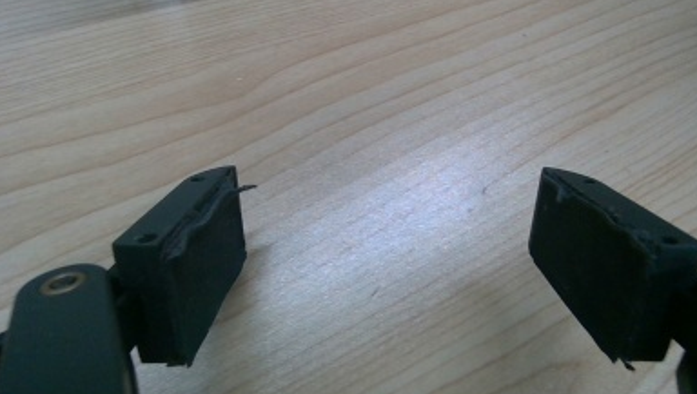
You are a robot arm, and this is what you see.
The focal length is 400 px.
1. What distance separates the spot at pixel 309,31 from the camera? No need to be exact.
approx. 16 cm
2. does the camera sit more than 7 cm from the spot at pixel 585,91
yes
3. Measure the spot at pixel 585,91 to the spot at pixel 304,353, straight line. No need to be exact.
approx. 15 cm
